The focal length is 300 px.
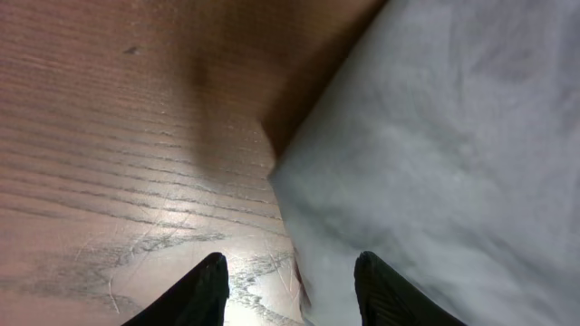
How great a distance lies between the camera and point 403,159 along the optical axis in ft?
0.614

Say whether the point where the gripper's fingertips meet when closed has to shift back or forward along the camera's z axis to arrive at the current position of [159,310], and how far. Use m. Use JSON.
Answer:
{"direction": "back", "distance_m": 0.036}

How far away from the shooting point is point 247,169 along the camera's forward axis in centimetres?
17.5

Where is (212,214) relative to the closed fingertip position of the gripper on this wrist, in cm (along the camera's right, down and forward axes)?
(-4.7, -0.4, 8.0)

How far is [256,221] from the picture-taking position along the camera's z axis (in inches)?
7.16

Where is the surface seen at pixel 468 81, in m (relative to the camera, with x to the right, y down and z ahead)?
(0.114, -0.054, 0.189)

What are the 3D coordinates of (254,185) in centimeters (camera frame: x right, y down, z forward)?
(-2.3, 1.3, 17.7)

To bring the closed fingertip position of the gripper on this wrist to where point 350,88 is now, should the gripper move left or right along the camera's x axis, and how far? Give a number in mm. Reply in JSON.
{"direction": "right", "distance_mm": 35}

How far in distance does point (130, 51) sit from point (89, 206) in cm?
8.6

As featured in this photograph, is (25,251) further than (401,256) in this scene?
No

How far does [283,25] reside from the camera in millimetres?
165

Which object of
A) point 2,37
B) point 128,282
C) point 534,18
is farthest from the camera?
point 534,18

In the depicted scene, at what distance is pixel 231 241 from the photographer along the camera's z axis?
181 mm

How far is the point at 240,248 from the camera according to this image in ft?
0.600

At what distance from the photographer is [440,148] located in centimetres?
19.3

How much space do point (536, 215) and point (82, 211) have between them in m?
0.303

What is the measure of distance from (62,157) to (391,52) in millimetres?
190

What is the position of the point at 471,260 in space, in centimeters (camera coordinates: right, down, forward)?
(13.1, 7.1, 21.4)

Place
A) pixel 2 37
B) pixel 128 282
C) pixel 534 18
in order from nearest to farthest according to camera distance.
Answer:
1. pixel 2 37
2. pixel 128 282
3. pixel 534 18

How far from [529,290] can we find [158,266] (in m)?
0.275

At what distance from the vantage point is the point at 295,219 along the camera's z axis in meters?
0.184

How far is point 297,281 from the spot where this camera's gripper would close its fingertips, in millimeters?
110

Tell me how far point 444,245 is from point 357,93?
126mm

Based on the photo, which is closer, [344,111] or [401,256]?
[344,111]

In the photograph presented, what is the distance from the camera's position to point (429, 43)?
17.8 centimetres

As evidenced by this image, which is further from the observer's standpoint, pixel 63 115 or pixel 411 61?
pixel 411 61

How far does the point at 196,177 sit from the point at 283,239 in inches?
2.63
